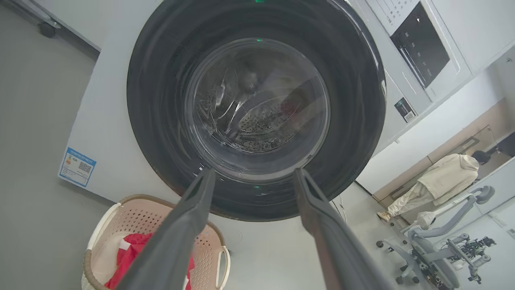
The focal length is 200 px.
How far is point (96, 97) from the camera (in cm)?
35.8
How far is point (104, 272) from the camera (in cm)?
36.8
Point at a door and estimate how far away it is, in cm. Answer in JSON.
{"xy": [161, 100], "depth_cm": 35.0}
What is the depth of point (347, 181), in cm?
39.0
